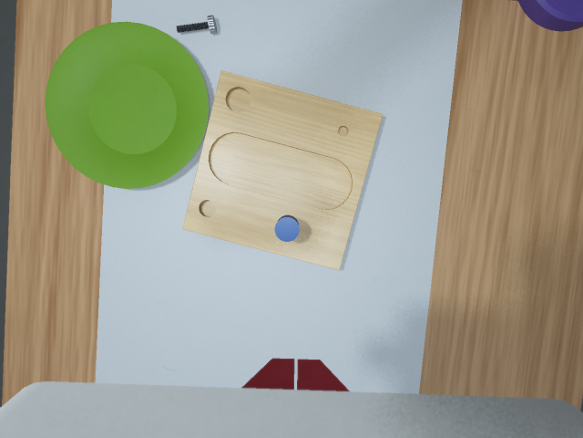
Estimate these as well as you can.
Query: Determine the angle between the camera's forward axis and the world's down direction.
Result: 4°
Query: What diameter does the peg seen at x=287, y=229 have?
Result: 2.0cm
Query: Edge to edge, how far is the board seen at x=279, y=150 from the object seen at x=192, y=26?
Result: 3.6cm
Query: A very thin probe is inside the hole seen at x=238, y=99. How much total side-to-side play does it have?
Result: 2.2cm
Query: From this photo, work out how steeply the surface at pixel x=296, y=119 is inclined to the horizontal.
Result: 0°
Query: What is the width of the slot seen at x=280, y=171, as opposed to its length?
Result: 4.8cm
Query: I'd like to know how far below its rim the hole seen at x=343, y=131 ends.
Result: 0.5cm
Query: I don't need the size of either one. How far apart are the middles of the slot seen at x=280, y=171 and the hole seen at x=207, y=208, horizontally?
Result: 7.5cm
